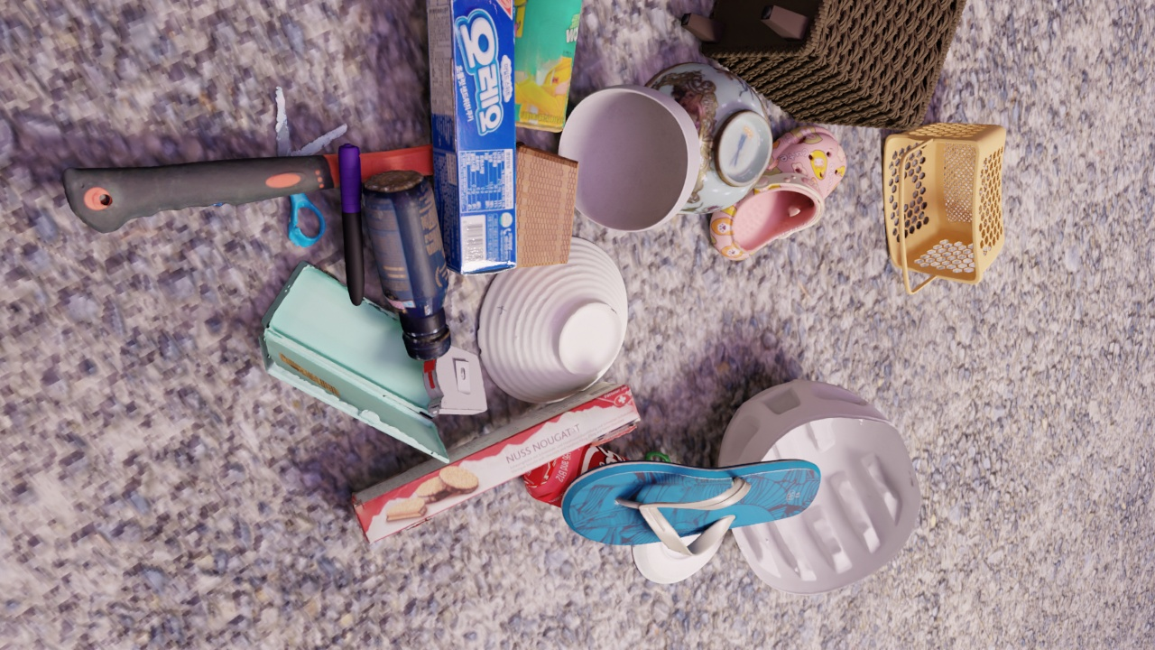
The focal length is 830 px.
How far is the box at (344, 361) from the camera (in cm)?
71.2
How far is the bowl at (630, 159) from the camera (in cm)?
77.5
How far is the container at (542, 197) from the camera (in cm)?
75.2
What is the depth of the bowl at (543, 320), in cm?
82.0
